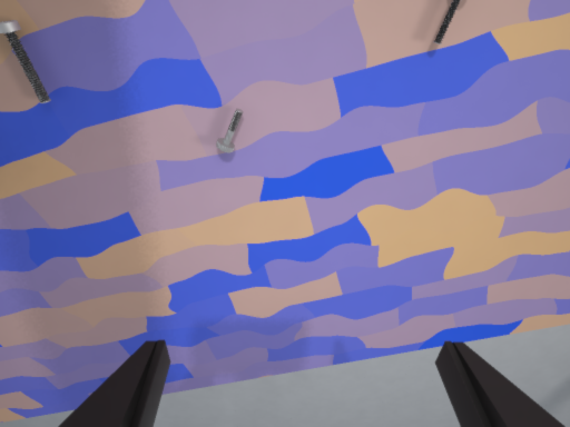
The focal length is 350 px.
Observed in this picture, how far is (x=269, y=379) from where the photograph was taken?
1.76 m

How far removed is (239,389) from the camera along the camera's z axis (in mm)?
1806

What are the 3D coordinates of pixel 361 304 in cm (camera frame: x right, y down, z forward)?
(5.8, 6.9, 26.6)

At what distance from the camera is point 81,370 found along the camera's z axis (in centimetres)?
30.5

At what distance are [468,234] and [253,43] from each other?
177 millimetres

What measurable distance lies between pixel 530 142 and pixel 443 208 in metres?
0.06

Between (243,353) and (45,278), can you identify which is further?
(243,353)

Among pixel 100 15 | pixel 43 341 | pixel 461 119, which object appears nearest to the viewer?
pixel 100 15

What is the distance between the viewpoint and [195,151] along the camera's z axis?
0.624ft

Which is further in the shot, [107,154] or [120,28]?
[107,154]

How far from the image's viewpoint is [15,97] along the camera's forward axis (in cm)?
17.1

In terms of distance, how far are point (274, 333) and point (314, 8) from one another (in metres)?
0.23

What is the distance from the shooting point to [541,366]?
69.66 inches

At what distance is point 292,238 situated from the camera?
227 mm

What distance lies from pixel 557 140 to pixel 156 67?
214mm

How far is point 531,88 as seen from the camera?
0.578 ft

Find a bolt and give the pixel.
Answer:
[229,133]

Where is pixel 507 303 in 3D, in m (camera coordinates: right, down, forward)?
(0.171, 0.069, 0.271)
